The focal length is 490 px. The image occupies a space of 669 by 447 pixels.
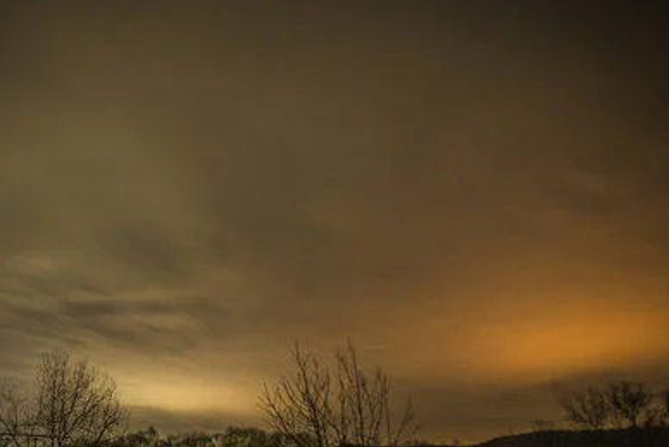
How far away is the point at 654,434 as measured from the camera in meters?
47.3

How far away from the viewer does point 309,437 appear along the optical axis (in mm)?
6451

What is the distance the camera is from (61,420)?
21521 mm

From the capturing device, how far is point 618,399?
5007 centimetres

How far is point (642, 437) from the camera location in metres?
47.6

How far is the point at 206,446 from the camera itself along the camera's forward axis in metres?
55.9
